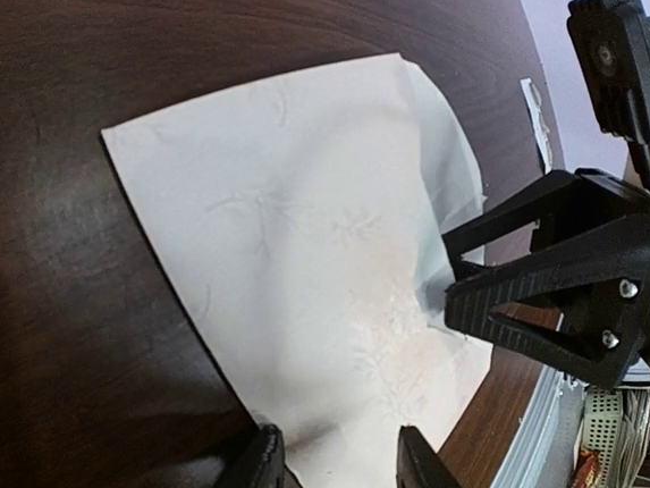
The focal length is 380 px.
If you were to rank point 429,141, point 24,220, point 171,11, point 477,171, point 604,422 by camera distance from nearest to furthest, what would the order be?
point 24,220
point 171,11
point 429,141
point 477,171
point 604,422

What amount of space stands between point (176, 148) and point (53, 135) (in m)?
0.03

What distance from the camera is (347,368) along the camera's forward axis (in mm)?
118

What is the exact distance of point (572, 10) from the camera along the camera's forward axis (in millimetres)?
105

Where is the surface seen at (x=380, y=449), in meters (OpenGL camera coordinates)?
(0.020, -0.077, -0.128)

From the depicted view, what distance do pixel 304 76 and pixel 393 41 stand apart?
0.229 ft

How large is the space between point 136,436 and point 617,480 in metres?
0.95

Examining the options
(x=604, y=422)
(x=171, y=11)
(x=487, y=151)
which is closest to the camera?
(x=171, y=11)

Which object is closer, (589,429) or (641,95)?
(641,95)

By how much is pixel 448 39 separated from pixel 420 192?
0.408 feet

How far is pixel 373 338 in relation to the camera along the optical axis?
12.8cm

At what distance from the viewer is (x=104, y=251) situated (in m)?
0.07

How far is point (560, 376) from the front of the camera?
38.5cm

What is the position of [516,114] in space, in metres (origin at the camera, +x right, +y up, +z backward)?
(0.177, 0.121, -0.310)

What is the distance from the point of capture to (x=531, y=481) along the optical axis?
0.30 metres

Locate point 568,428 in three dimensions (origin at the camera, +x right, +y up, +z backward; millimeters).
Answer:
(383, -292, -469)

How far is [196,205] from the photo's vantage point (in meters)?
0.09

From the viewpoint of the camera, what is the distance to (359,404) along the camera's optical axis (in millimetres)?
121

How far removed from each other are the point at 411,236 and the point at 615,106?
9.9 cm

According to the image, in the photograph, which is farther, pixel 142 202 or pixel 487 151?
pixel 487 151

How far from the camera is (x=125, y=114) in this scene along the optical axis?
0.07m

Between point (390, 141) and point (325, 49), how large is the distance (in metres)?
0.04

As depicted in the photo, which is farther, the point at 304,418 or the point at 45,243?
the point at 304,418
